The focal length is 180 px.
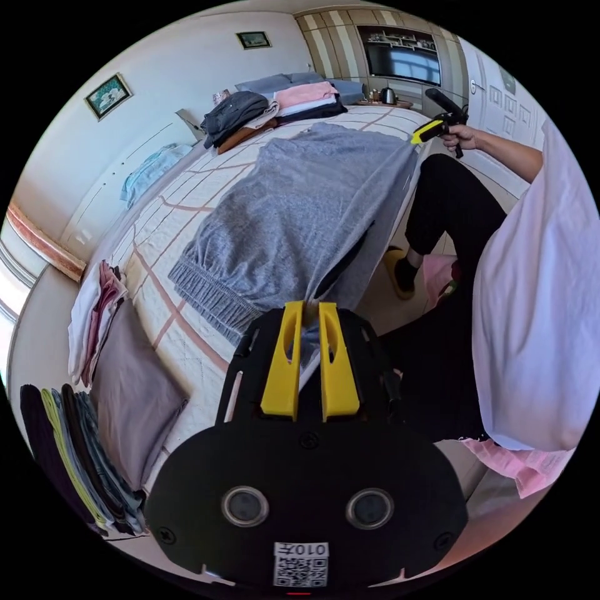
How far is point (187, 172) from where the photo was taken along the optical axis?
2.297 feet

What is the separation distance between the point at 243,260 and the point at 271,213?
0.10 meters

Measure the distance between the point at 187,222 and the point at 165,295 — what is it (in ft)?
0.76

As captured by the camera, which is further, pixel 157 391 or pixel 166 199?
pixel 166 199

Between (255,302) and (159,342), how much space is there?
21.7 cm

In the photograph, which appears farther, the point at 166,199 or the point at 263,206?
the point at 166,199

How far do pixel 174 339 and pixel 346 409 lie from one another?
11.83 inches

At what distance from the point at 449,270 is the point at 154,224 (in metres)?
1.08

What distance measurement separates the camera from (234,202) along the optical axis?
281 mm

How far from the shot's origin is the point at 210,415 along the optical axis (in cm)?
21.8

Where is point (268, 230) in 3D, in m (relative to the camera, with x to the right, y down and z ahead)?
(-0.052, -0.116, 0.251)

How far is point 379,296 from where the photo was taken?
3.001 feet

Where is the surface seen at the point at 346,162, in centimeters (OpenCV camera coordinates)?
(9.5, -31.0, 29.7)

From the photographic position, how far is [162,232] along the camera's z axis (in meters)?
0.43

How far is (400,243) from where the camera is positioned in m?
0.97

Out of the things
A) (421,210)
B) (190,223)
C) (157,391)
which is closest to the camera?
(157,391)

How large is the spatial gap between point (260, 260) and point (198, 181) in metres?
0.65

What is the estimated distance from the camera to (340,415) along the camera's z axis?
0.06 meters

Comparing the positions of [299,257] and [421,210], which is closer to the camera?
[299,257]

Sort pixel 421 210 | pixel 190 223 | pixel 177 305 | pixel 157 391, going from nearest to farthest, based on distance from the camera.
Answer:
pixel 157 391, pixel 177 305, pixel 190 223, pixel 421 210

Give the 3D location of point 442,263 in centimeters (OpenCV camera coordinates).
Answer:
(47.7, -14.7, 47.7)

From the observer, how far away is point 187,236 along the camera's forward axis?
358 millimetres

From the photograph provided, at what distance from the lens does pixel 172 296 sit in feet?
0.93
